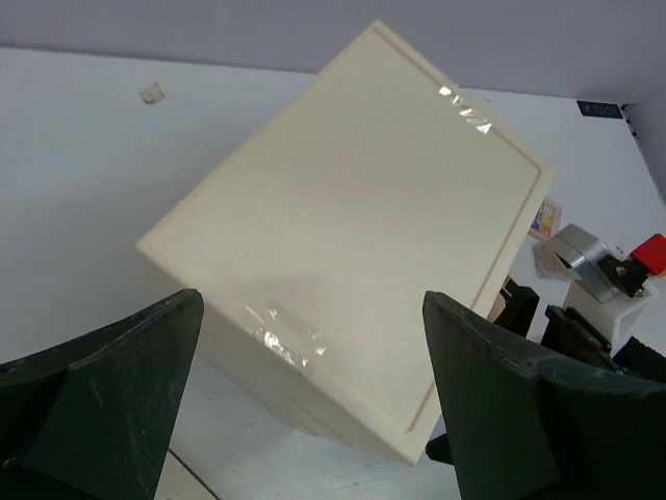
farther from lens, pixel x=180, y=97 or pixel x=105, y=364: pixel x=180, y=97
farther from lens, pixel x=476, y=54 or pixel x=639, y=210: pixel x=639, y=210
farther from lens, pixel x=421, y=352 or pixel x=553, y=404: pixel x=421, y=352
pixel x=148, y=329 z-depth (centimeters): 10.8
pixel x=105, y=364 → pixel x=639, y=210 length (centimeters): 84.0
